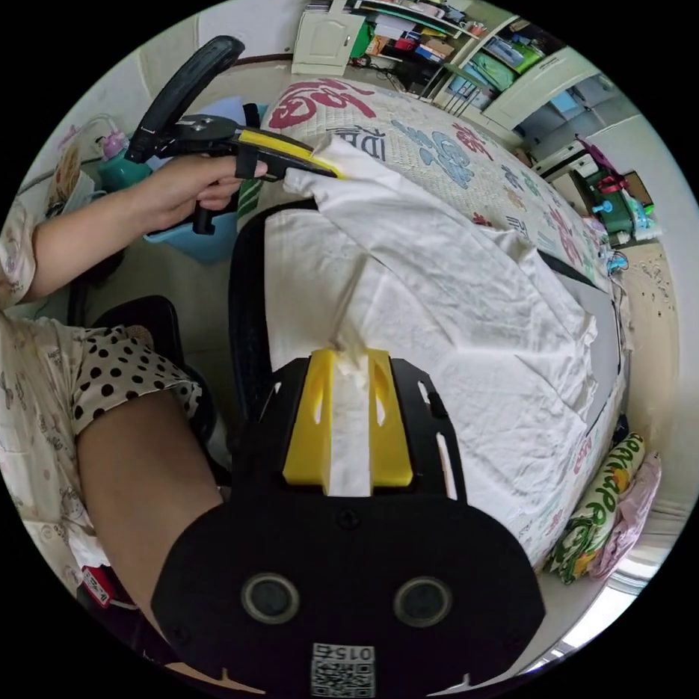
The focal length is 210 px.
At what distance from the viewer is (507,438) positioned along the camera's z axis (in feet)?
1.137

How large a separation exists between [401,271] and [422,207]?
159 mm

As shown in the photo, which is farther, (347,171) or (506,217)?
(506,217)

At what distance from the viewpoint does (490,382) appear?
13.10 inches

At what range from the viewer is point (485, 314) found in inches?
12.96

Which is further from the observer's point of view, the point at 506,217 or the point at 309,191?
the point at 506,217

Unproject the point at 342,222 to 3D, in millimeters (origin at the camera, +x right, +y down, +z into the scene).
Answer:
(-10, -187, 283)

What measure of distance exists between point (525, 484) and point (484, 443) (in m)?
0.264

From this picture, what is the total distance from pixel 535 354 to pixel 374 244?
1.312 feet

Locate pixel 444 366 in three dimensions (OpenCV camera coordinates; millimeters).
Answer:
(147, 25, 309)

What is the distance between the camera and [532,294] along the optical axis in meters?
0.359

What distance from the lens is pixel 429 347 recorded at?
30.3cm

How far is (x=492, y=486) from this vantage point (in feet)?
1.110

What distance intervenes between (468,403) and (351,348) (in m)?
0.225

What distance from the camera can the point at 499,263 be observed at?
351 millimetres

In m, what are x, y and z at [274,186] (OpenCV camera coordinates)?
(-0.141, -0.310, 0.324)

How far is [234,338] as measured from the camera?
0.859 feet

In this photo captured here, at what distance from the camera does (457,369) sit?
31.5cm

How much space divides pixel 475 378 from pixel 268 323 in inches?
13.19

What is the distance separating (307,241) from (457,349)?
27.9cm
